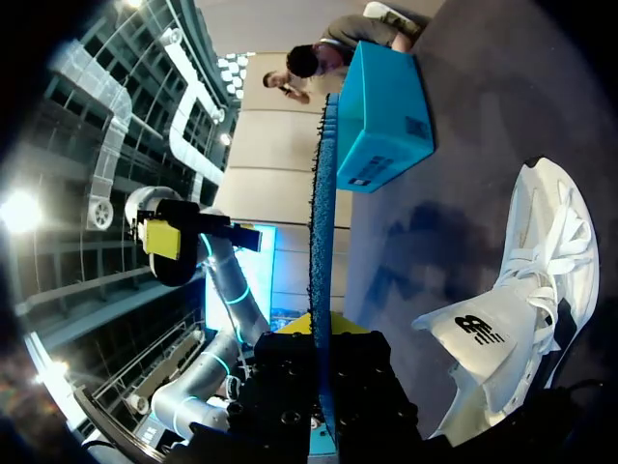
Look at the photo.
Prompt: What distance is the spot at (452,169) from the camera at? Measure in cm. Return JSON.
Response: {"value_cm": 26.7}

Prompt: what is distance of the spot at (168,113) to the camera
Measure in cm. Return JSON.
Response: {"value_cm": 334.0}

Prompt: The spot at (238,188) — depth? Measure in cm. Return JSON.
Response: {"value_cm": 192.2}

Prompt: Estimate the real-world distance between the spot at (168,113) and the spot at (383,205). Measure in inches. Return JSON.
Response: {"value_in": 230.8}

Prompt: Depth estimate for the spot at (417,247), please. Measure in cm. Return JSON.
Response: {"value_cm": 37.0}

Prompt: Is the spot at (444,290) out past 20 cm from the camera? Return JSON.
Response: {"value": true}

